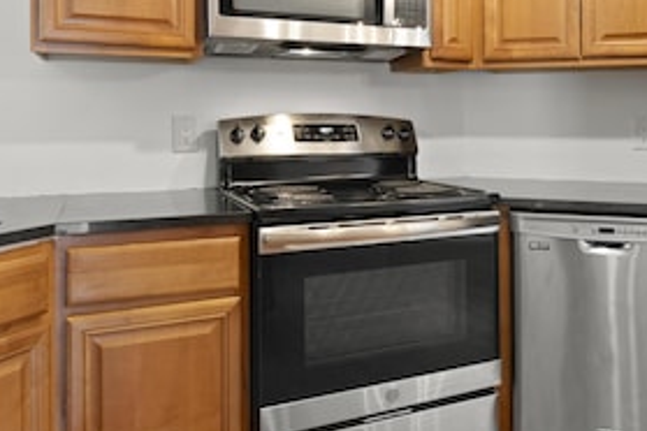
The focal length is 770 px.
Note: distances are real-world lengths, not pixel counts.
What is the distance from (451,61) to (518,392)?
119 cm

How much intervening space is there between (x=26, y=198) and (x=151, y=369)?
31.0 inches

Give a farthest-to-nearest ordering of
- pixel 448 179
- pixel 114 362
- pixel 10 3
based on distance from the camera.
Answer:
pixel 448 179 → pixel 10 3 → pixel 114 362

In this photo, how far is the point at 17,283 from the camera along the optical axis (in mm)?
1904

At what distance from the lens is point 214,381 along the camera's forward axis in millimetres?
2198

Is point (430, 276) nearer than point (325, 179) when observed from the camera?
Yes

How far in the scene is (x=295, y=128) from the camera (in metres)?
2.75

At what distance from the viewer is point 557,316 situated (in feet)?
7.91

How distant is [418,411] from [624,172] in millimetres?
1268

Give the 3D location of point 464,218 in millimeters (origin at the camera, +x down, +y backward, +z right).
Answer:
(10, -2367, 444)

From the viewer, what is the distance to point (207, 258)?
2.15 m

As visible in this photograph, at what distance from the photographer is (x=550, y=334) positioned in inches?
95.7

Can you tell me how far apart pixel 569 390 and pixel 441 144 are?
3.79ft

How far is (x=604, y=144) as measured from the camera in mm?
2908

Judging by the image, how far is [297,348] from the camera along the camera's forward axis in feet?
7.22

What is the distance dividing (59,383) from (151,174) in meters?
0.86

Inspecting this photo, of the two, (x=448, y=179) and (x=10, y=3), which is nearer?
(x=10, y=3)

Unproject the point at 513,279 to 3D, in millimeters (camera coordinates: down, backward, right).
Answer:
(209, -2485, 627)

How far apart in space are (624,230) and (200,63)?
1545mm

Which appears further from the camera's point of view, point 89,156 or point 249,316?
point 89,156

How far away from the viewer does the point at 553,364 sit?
2.44m

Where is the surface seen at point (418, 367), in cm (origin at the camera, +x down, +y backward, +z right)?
(46, -235, 29)

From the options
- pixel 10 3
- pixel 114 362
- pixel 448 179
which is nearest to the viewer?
pixel 114 362
